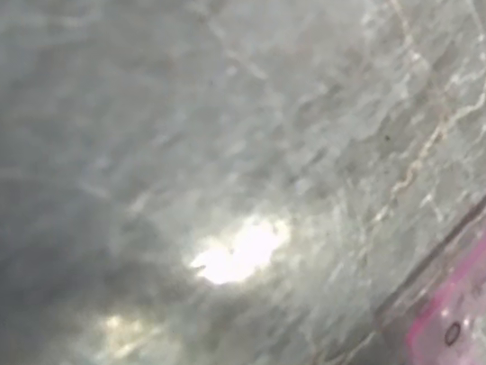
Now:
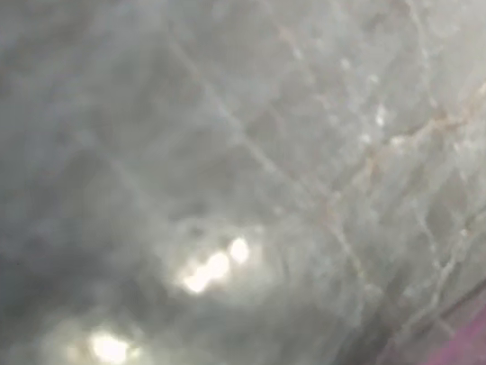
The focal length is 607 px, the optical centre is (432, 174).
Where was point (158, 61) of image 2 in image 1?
out of view
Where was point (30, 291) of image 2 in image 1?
out of view
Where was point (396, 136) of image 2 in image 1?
out of view
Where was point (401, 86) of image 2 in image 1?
out of view
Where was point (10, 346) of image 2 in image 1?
out of view
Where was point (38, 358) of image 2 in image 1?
out of view
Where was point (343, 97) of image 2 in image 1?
out of view
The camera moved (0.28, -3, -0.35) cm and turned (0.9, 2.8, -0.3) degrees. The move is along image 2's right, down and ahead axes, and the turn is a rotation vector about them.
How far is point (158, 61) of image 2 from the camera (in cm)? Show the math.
In image 1: out of view, so can't triangulate
Estimated depth ≈ 5.8 cm
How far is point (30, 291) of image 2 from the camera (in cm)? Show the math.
In image 1: out of view, so can't triangulate
Estimated depth ≈ 5.4 cm
